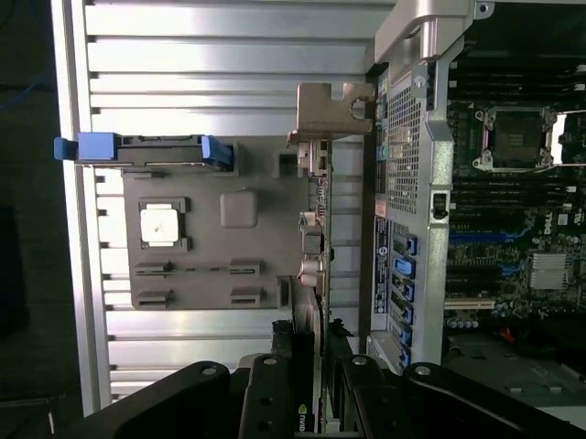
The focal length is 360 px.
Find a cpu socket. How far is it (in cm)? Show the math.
Pixel: (515, 132)
Opposite edges: (482, 139), (550, 139)
Size in pixels = 550 - 482 = 68 px
Actual size ≈ 8.2 cm
Depth = focal length · actual size / size in pixels = 360 · 8.2 / 68 = 43.4 cm
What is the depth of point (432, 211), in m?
0.276
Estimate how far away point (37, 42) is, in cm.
119.7
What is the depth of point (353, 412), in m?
0.085
